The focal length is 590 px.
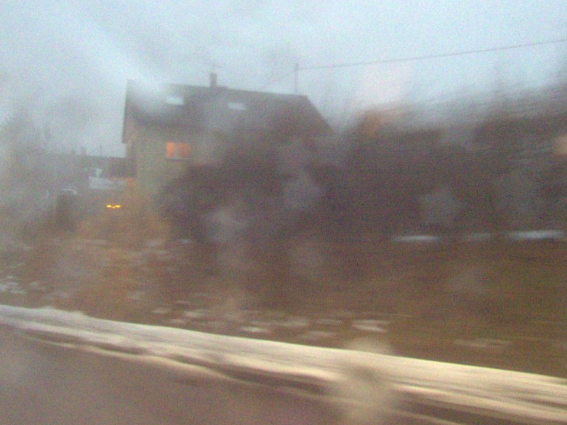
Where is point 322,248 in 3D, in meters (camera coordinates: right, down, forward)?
(0.67, 0.61, 10.18)

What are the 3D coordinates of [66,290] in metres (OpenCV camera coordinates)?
(-4.78, 1.66, 12.79)

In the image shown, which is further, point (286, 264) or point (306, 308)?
point (286, 264)

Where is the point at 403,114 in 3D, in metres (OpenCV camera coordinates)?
(1.92, -1.53, 9.63)

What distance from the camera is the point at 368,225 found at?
32.0 ft

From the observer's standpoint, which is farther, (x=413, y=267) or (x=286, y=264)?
(x=286, y=264)

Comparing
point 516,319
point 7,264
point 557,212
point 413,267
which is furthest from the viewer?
point 7,264

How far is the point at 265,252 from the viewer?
1100 centimetres

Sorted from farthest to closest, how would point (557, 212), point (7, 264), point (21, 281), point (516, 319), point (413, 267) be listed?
point (7, 264) → point (21, 281) → point (413, 267) → point (557, 212) → point (516, 319)

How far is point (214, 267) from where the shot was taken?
11439mm

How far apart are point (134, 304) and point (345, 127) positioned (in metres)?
5.33

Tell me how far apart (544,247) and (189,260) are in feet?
23.0

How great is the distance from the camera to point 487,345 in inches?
279

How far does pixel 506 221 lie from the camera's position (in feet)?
27.4

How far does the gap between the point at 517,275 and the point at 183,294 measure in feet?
20.1

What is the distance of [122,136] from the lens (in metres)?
42.3

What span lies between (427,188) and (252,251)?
12.0 feet

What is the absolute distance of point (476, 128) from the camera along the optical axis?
336 inches

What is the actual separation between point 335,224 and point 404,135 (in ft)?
6.91

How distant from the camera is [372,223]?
977 cm

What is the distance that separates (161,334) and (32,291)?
22.6 ft

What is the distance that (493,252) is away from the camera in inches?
329

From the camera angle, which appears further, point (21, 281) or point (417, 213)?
point (21, 281)
